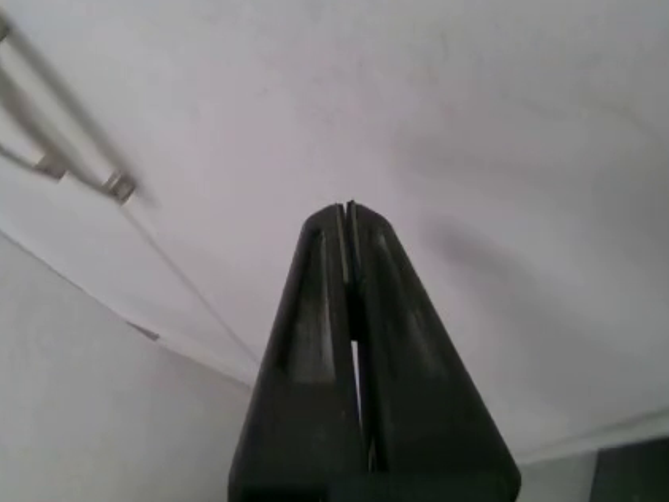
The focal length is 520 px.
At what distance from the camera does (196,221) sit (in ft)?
0.908

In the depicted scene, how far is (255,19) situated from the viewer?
0.426ft

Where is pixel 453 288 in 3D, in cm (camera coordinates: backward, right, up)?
(-21.4, 4.8, -1.5)

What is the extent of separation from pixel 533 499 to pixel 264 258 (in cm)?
73.1

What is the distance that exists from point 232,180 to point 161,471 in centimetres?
83.5

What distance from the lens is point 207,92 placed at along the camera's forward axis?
0.546 ft

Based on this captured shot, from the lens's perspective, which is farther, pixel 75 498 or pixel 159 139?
pixel 75 498

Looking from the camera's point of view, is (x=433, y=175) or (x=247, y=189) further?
(x=247, y=189)

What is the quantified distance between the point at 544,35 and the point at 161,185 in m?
0.195

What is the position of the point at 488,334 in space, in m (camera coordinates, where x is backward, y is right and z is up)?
(-0.239, 0.069, -0.037)

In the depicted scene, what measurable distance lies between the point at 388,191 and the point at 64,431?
983mm

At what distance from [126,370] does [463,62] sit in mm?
978

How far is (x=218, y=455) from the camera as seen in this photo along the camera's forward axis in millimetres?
894

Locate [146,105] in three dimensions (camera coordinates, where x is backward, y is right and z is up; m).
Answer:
(-0.189, -0.069, 0.054)

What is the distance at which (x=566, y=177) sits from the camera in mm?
136

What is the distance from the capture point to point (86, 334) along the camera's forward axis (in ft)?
3.259

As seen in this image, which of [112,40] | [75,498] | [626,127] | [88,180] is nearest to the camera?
[626,127]

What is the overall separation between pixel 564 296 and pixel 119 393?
932mm

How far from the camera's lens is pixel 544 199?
0.146m

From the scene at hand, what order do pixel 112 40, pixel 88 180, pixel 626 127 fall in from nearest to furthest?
pixel 626 127
pixel 112 40
pixel 88 180

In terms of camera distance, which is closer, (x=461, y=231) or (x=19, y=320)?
(x=461, y=231)

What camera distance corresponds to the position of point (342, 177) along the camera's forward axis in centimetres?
17.8

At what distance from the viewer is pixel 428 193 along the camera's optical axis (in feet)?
0.545
